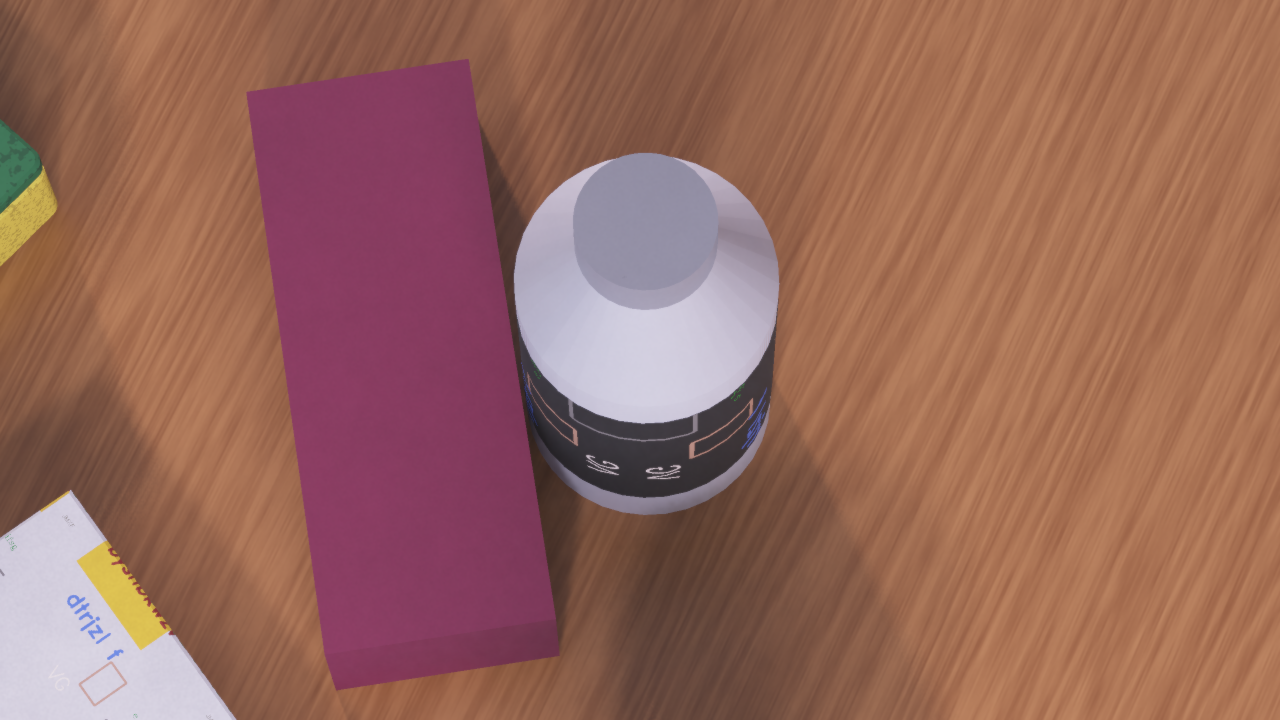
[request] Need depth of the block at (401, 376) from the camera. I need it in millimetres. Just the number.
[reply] 991
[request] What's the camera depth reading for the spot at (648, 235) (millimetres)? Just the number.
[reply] 906
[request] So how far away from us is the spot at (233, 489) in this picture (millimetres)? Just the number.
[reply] 1019
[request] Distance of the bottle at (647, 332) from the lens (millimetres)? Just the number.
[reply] 921
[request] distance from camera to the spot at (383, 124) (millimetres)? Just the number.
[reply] 1009
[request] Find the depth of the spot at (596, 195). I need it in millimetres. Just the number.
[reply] 908
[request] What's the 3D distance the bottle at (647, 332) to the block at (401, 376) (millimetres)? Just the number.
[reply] 90
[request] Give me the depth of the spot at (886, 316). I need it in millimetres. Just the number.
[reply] 1031
